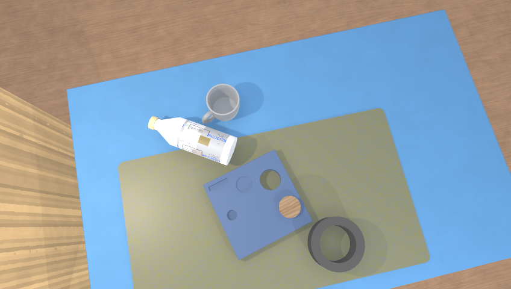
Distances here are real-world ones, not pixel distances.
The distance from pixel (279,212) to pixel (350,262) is 7.0 inches.
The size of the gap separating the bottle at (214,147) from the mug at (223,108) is 0.2 inches.
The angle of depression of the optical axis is 77°.
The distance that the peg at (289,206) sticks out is 0.3 inches.
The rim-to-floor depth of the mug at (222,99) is 2.4 inches.
